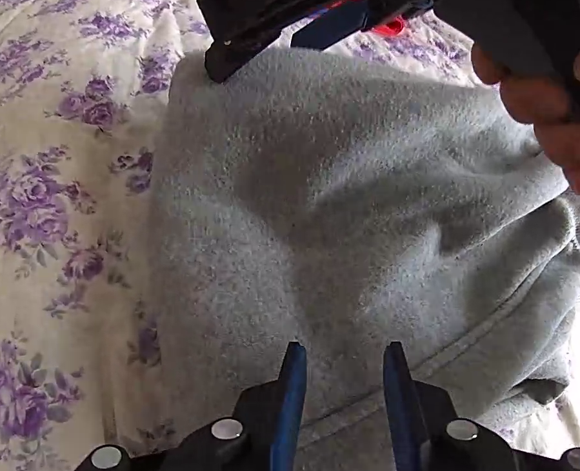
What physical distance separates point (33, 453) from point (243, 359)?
0.097 m

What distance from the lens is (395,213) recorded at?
0.172 meters

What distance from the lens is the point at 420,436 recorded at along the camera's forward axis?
0.071 meters

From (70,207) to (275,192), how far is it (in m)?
0.110

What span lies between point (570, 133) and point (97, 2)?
378 millimetres

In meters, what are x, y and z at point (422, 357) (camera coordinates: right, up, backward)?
(0.053, -0.049, -0.149)

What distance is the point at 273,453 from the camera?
0.234 feet

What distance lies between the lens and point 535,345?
14.6 centimetres

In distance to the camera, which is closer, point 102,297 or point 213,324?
point 213,324

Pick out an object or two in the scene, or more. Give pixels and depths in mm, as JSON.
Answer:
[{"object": "grey fleece pants", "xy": [348, 222], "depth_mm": 174}]

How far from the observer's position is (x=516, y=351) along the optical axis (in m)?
0.146

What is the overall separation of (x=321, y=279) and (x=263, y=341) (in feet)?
0.120

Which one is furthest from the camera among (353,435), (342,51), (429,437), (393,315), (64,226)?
(342,51)

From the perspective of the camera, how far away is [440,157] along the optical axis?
17.9 centimetres

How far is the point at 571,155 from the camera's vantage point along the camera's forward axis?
4.00 inches

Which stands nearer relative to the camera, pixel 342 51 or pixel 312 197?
pixel 312 197

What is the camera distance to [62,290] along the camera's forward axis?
0.521 feet

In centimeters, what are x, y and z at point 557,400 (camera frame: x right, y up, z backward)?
(17.4, -10.9, -20.1)
